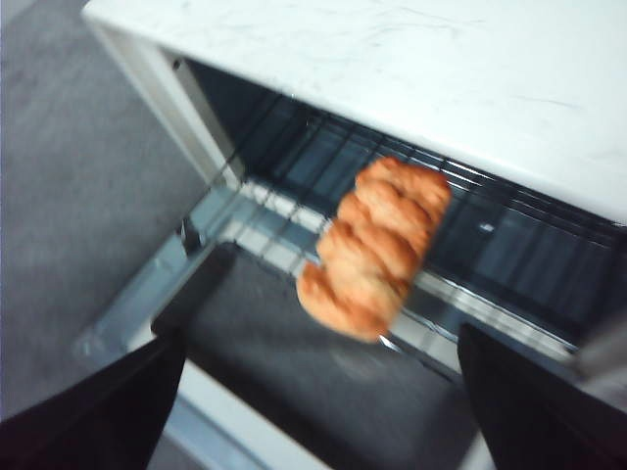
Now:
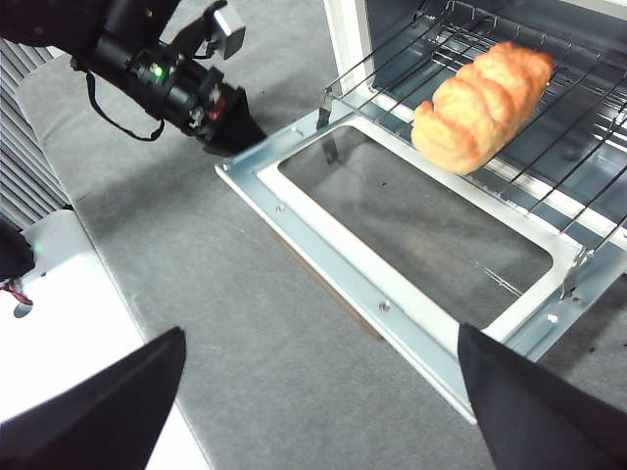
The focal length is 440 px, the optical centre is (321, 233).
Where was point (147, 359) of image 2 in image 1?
on the gripper
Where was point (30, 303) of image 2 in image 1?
out of view
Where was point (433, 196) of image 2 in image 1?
hidden
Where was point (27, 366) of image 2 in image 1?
out of view
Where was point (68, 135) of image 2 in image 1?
out of view
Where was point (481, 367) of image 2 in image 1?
on the gripper
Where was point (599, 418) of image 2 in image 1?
on the gripper
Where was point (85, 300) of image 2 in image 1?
out of view
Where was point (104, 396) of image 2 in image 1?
on the gripper
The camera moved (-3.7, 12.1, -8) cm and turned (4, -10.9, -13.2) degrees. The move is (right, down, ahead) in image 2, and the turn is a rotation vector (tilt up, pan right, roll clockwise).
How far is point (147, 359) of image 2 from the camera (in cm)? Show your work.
In image 1: it moves with the camera, so can't triangulate
Estimated depth ≈ 10.0 cm
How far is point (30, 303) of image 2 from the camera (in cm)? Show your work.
In image 1: out of view, so can't triangulate
Estimated depth ≈ 42.8 cm
